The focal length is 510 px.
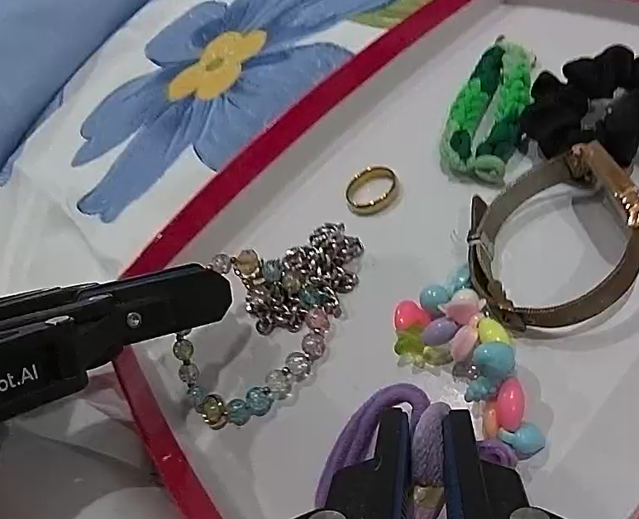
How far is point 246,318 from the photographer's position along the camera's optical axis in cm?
20.0

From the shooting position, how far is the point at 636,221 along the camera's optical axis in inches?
4.74

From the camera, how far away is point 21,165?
17.22 inches

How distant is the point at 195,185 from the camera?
0.262 metres

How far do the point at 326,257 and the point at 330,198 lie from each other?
3.6 centimetres

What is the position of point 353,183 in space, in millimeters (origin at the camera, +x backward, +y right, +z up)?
(-218, 14, 33)

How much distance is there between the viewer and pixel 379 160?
221mm

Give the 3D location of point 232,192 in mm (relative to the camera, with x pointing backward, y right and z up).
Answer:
(-238, -42, 32)

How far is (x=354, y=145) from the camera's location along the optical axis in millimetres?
235

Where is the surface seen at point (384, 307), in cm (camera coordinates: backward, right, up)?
(-17.4, 2.2, -1.7)

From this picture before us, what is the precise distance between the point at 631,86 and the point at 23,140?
55.0cm

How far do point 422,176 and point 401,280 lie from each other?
0.166 feet

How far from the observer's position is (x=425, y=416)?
0.129 meters

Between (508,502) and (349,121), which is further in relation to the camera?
(349,121)

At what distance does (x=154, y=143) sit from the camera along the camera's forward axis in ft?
1.078

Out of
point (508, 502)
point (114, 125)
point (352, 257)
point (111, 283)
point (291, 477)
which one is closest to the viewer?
point (508, 502)

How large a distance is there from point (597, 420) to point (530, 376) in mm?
24

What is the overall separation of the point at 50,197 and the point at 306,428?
303 millimetres

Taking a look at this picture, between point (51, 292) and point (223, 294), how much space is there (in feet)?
0.231

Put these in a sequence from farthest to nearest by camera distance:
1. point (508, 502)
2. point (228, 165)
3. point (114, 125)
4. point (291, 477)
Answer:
1. point (114, 125)
2. point (228, 165)
3. point (291, 477)
4. point (508, 502)

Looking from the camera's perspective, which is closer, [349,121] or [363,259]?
[363,259]

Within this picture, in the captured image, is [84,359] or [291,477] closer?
[84,359]

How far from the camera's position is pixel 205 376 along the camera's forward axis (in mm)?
194
